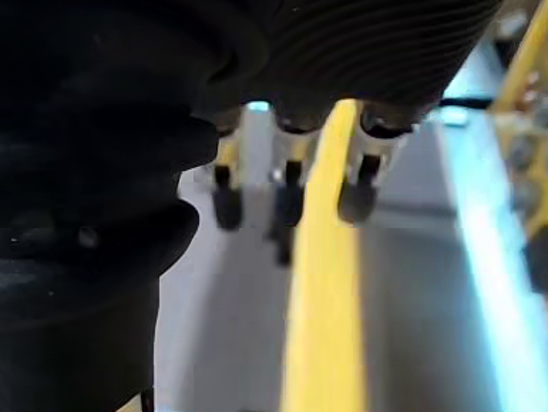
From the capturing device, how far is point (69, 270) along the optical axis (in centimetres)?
5.9

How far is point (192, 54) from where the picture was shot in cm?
6.0

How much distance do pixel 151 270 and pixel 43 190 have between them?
0.070 ft

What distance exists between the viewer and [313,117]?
0.373 ft

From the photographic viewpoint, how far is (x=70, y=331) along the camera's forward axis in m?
0.066

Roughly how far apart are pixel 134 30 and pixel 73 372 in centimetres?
5.6

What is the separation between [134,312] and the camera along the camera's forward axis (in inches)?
2.88

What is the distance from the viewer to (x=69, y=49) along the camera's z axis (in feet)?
0.159

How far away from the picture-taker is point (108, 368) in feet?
0.241

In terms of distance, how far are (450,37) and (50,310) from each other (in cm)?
8.1

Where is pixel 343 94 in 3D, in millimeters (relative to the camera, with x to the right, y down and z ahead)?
(14, -22, 94)

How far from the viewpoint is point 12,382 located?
0.065m

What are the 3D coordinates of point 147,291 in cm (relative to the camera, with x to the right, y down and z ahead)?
(-2.3, 1.5, 7.4)

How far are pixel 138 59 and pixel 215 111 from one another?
4.1 centimetres

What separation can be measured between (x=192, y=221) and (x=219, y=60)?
0.096ft

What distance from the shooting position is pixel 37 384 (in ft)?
0.220

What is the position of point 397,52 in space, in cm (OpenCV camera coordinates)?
(2.2, -2.7, 8.6)
